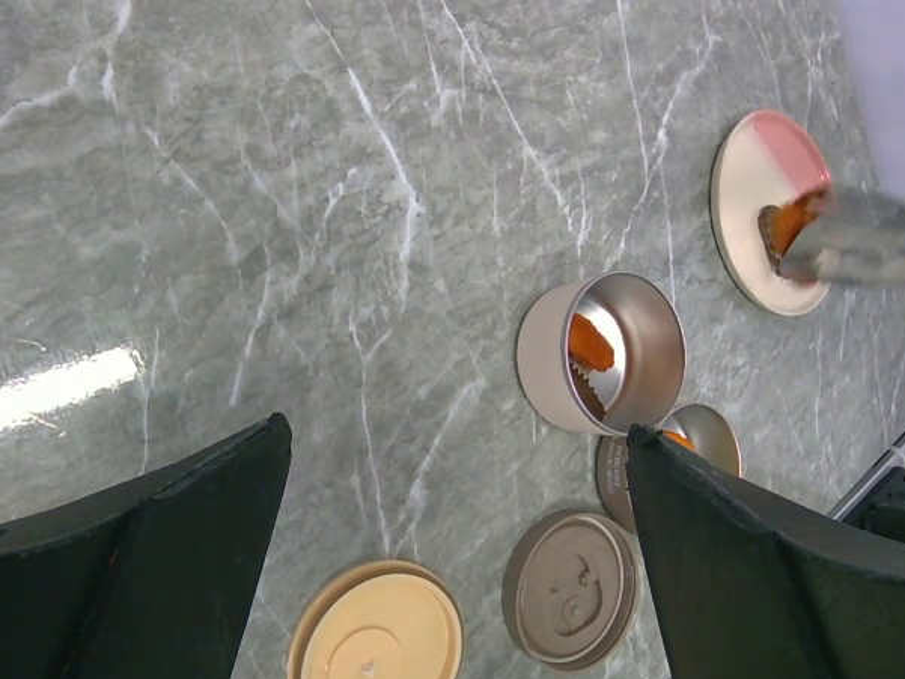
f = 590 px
Query: The tan lid near (x=377, y=646) closer than 15 centimetres to the fingertips? Return JSON.
Result: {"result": false}
Query: Relative to the TCP, is the brown lid near (x=569, y=590) off to the right? Return JSON.
Result: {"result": true}
Query: How far away along the pointing direction is the brown lid near (x=569, y=590) from the gripper fingertips, in cm? A rough figure will do. Return JSON.
Result: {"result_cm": 7}
